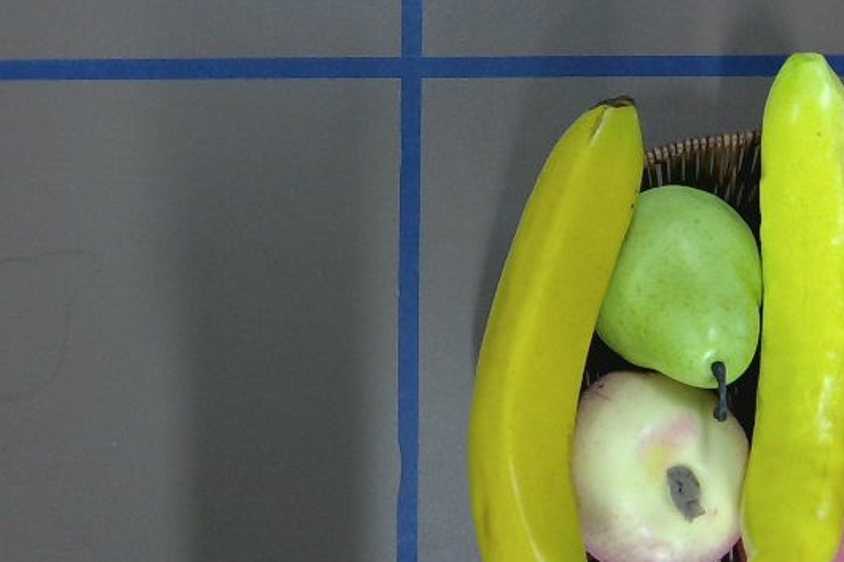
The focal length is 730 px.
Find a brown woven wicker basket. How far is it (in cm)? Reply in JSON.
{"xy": [718, 164], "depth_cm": 32.0}
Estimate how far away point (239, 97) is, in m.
0.362
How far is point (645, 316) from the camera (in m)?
0.282
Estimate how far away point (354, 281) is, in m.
0.360
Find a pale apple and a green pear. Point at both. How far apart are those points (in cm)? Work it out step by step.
Pale apple: pixel (658, 467), depth ≈ 27.8 cm
Green pear: pixel (680, 312), depth ≈ 27.2 cm
Gap across the image ≈ 6.0 cm
Depth gap = 27.8 - 27.2 = 0.6 cm
Distance = √(gap across the image² + depth gap²) = √(6.0² + 0.6²) = 6.0 cm
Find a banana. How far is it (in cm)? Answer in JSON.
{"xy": [577, 215], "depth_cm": 27.4}
